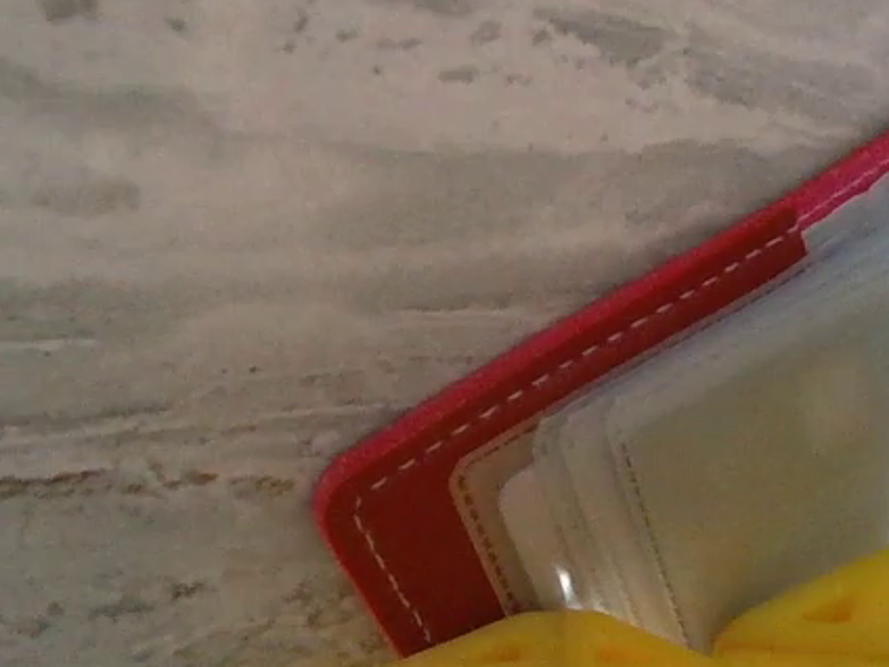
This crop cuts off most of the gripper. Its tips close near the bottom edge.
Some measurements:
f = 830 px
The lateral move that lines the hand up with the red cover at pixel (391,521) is 0.015 m left.
